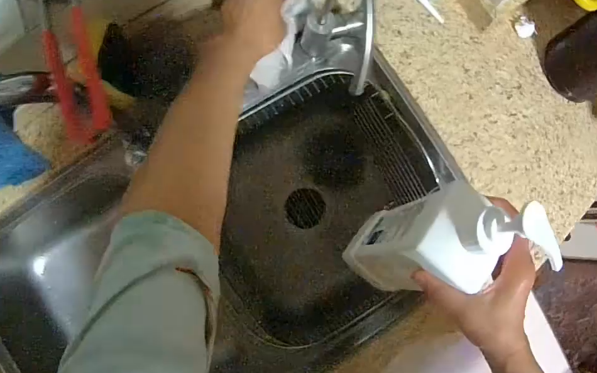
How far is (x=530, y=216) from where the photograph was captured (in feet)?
0.77

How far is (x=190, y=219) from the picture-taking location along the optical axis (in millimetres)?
296

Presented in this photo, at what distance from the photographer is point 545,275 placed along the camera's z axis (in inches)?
48.40

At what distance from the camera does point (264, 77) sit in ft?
1.65

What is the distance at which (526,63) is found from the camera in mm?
520

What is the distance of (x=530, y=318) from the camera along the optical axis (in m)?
1.18

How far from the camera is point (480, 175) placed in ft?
1.65

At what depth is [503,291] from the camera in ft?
0.96

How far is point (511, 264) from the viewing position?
0.977 feet
